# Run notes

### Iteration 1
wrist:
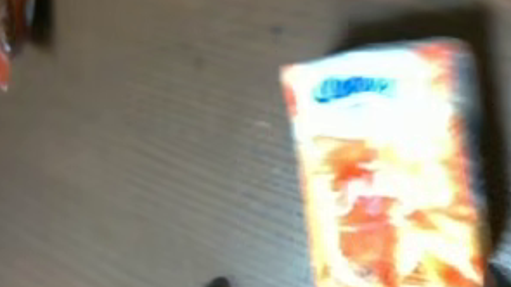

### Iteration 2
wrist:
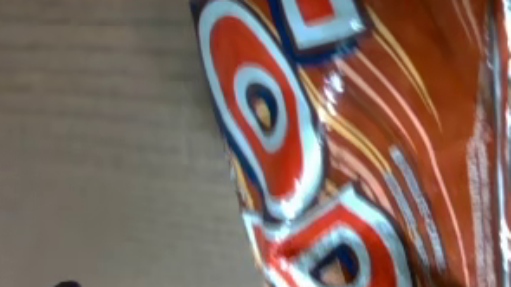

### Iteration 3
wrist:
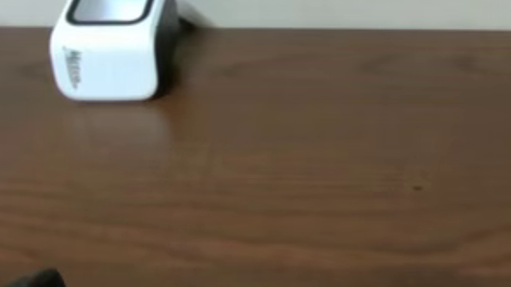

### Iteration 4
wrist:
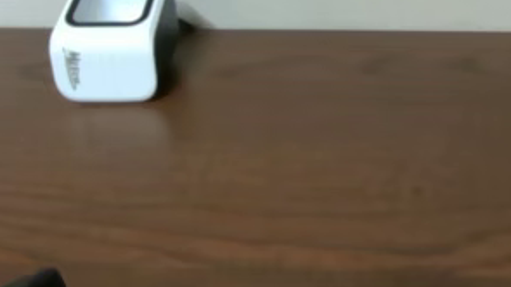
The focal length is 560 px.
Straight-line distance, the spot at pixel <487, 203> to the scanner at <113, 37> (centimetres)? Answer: 31.8 centimeters
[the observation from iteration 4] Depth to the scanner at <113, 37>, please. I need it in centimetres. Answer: 47.5 centimeters
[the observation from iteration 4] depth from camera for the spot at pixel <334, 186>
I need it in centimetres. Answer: 38.3 centimeters
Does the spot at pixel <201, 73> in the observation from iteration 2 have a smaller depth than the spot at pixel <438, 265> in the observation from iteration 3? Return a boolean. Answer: true
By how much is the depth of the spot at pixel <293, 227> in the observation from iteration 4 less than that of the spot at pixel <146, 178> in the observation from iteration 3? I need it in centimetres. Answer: 5.8 centimeters
